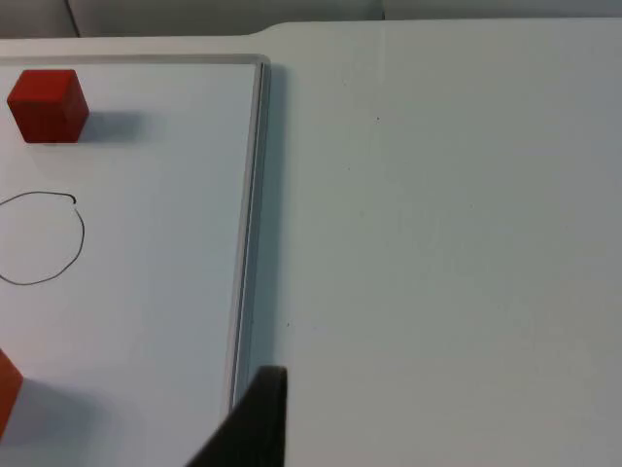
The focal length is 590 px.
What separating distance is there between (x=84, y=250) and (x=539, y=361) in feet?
1.19

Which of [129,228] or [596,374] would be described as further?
[129,228]

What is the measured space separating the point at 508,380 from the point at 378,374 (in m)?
0.09

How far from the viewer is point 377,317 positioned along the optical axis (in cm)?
44.8

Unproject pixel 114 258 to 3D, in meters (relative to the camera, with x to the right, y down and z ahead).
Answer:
(-0.159, 0.006, 0.483)

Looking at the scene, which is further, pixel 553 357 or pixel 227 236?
pixel 227 236

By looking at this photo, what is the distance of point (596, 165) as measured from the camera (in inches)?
21.73

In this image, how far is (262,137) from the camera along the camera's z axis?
22.97 inches

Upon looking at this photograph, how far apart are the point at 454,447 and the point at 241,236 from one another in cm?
23.4

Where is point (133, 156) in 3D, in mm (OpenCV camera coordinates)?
(-167, -89, 563)

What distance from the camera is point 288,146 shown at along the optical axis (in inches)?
22.81

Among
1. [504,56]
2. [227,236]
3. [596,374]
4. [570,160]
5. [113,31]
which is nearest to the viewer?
[596,374]

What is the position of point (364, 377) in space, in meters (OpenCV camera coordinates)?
(0.038, 0.089, 0.416)

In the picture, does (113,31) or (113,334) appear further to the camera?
(113,31)

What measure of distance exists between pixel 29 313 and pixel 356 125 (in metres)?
0.34

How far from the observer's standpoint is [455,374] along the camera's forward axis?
416 mm

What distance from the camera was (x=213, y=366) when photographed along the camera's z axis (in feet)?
1.38

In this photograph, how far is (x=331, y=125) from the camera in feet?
1.97

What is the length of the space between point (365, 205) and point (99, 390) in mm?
263

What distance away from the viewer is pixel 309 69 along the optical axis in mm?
664

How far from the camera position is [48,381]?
0.41 metres

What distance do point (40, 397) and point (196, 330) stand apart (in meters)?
0.11

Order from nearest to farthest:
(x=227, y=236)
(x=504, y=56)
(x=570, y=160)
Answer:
1. (x=227, y=236)
2. (x=570, y=160)
3. (x=504, y=56)
